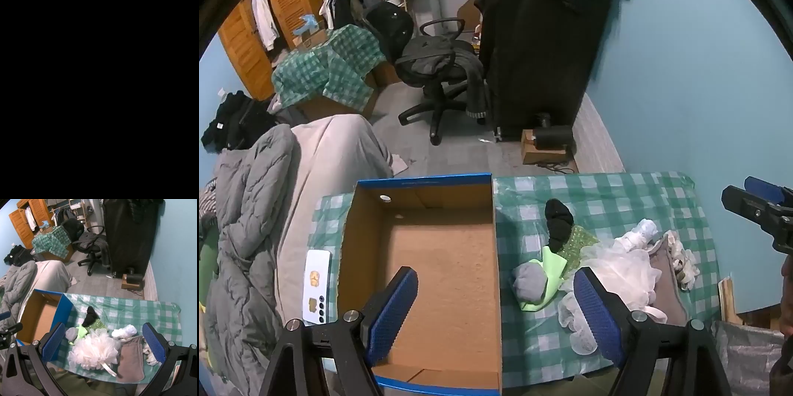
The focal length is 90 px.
So which is further, the point at <75, 280> or the pale pink bath pouf at pixel <95, 350>?
1) the point at <75, 280> 2) the pale pink bath pouf at pixel <95, 350>

1

Say the depth of the point at <157, 247>.
1) 29.9 centimeters 2) 129.9 centimeters 3) 271.1 centimeters 4) 62.3 centimeters

4

Tell which is farther away: the white sock at pixel <124, 330> or the green beaded cloth at pixel <97, 325>.
1) the white sock 2) the green beaded cloth

2

which is nearer, the brown-grey towel at pixel <131, 359> or the black sock at pixel <91, 316>
1) the black sock 2) the brown-grey towel

2

Quick one: depth of the grey sock ball at pixel <71, 333>?
1) 150.7 centimeters 2) 73.7 centimeters 3) 36.0 centimeters

3

Check whether the distance from the camera to the lime cloth at pixel <82, 332> is below 30 centimeters.
1) No 2) Yes

1

For this image, is the camera closer to the point at <55, 249> or not, when compared with the point at <68, 231>?
1) Yes 2) No

2

